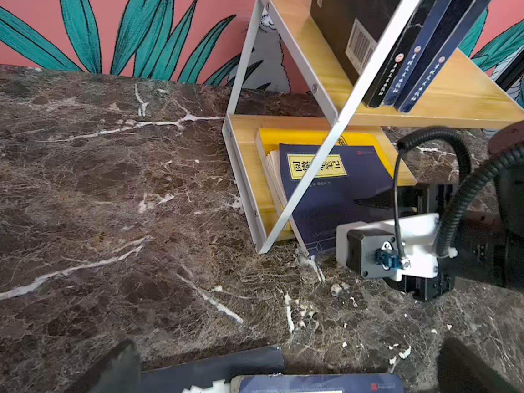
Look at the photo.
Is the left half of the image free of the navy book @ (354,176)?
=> yes
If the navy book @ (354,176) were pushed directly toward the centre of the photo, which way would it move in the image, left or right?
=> left
